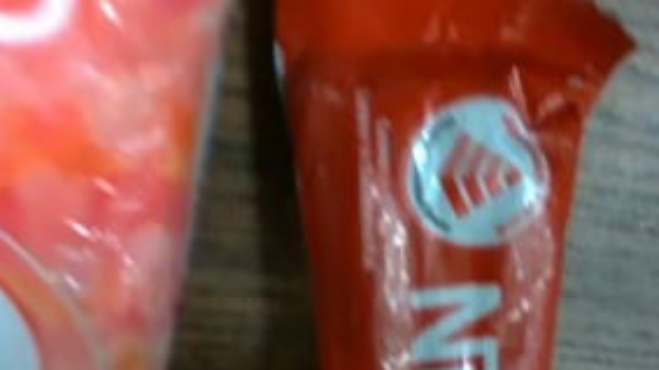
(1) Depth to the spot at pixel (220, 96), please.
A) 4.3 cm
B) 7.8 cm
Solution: B
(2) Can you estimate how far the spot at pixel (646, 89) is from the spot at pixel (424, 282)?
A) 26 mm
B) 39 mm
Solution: B
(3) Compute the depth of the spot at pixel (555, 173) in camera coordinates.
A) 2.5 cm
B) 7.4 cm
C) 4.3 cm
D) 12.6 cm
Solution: B
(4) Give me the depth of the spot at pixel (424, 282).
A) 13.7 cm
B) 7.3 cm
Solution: B
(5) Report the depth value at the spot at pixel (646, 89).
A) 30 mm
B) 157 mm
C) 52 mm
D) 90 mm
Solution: D
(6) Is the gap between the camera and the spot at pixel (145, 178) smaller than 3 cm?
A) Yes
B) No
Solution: B
